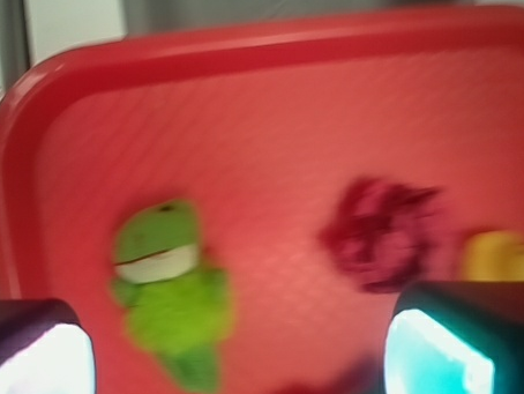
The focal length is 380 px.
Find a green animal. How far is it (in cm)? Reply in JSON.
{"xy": [174, 295], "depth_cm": 14.6}
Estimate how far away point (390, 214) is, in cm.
15.5
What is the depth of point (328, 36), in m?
0.169
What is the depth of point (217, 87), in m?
0.177
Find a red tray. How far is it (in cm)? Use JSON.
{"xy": [254, 121], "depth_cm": 17.8}
